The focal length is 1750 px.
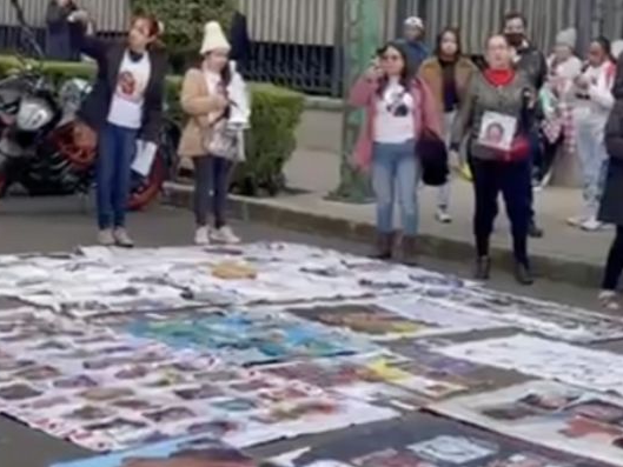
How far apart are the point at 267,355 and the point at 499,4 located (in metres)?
9.30

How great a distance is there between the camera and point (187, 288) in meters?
11.2

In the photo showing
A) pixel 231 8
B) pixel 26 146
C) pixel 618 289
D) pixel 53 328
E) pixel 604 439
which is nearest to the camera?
pixel 604 439

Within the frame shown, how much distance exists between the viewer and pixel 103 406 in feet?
26.1

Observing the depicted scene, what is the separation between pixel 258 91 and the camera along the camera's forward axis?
15726 millimetres

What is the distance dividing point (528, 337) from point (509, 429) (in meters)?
2.53

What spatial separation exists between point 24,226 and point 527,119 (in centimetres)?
444

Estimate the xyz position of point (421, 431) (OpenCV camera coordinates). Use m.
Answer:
(0.48, 0.87, 7.69)

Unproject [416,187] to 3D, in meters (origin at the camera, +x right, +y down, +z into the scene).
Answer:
(0.78, -0.34, 13.04)

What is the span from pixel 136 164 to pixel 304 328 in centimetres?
425

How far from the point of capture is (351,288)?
457 inches

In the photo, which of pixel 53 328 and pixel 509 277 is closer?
pixel 53 328

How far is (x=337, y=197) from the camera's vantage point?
1545 cm

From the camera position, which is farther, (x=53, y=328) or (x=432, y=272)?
(x=432, y=272)

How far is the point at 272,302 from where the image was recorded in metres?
10.9

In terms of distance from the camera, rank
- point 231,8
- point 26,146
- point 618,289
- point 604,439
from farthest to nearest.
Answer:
point 231,8, point 26,146, point 618,289, point 604,439

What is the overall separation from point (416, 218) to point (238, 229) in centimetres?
216

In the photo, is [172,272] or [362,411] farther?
[172,272]

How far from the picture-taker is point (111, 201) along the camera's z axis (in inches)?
518

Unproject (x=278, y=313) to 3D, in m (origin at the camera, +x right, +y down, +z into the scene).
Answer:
(-0.20, 0.48, 10.51)

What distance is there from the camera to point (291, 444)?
7.39 metres

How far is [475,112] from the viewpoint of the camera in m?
12.3

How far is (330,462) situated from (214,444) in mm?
545
